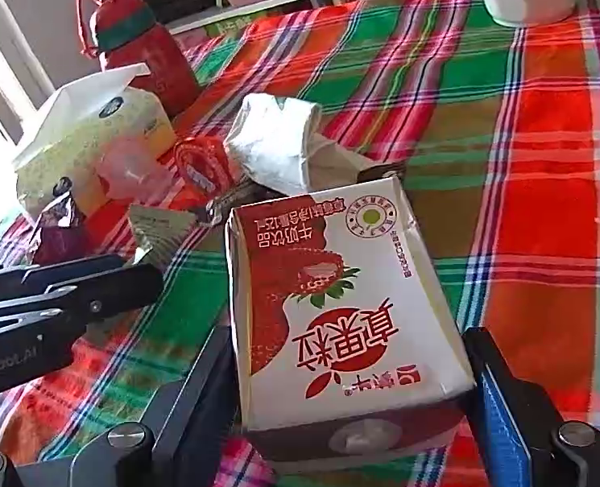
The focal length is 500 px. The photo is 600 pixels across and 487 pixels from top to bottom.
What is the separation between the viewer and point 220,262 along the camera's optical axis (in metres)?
0.253

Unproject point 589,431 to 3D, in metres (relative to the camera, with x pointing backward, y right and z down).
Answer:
(-0.073, 0.051, 0.034)

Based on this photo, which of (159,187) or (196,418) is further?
(159,187)

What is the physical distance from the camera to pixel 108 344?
0.243 m

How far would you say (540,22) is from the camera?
309 millimetres

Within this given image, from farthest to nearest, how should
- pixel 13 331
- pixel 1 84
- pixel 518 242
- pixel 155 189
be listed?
pixel 1 84 → pixel 155 189 → pixel 518 242 → pixel 13 331

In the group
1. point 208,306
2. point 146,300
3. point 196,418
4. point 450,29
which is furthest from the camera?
point 450,29

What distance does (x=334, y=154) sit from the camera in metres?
0.235

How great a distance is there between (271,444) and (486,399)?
47mm

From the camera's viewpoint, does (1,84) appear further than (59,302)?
Yes

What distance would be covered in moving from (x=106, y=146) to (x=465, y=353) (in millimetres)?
318

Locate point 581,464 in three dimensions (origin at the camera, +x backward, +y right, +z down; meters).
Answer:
(-0.066, 0.045, 0.037)

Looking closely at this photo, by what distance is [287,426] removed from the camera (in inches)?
3.83

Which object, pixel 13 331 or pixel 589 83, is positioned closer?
pixel 13 331

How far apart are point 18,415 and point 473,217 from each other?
0.247 metres

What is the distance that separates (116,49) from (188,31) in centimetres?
101.3

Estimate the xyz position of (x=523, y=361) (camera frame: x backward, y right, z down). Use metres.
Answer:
(-0.150, 0.073, 0.040)

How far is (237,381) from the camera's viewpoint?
11.0 cm

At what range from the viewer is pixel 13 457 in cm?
20.2

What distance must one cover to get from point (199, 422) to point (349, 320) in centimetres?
4.3

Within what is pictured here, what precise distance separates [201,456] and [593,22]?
35.9 centimetres

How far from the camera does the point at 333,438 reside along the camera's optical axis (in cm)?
10.2

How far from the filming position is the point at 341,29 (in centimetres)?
43.4
